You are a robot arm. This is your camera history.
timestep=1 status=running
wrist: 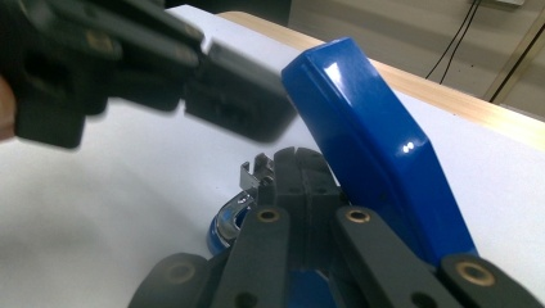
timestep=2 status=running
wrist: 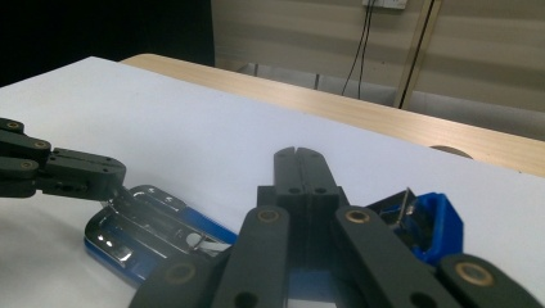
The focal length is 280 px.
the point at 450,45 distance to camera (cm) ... 112.8
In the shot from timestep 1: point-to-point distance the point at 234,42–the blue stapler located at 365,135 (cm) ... 30.1
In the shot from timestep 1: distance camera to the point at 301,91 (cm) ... 7.6
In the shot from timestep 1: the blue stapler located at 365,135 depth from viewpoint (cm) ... 6.5
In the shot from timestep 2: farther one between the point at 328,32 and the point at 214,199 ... point at 328,32
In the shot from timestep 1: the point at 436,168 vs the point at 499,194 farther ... point at 499,194
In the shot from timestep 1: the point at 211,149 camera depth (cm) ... 19.2
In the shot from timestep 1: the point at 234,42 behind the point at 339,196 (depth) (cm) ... 26.4
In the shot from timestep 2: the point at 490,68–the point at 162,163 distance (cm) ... 134.2
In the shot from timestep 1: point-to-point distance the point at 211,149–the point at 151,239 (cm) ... 7.2
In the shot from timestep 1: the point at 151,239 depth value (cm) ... 14.0
